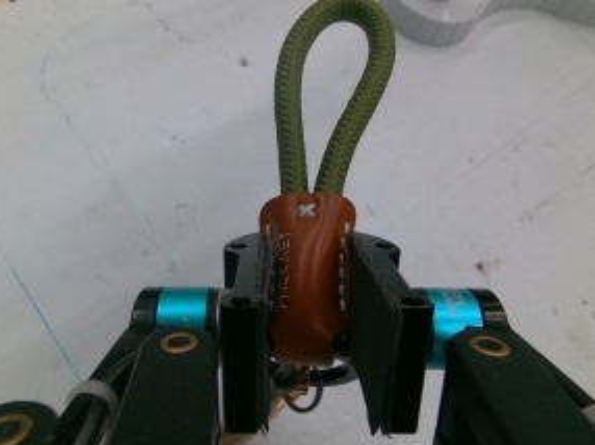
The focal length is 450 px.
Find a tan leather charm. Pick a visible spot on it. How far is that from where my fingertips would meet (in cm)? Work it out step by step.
Where the fingertips would meet: at (302, 279), depth: about 11.4 cm
Tan leather charm: at (308, 219), depth: about 10.8 cm
Ahead = object depth - fingertip depth = 10.8 - 11.4 = -0.6 cm
Right of the fingertips: about 0.1 cm
Down from the fingertips: about -1.5 cm
Total distance = sqrt(ahead^2 + right^2 + down^2) = sqrt((-0.6)^2 + 0.1^2 + (-1.5)^2) = 1.6 cm
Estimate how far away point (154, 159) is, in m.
0.208
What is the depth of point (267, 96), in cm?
22.9
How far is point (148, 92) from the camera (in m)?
0.220
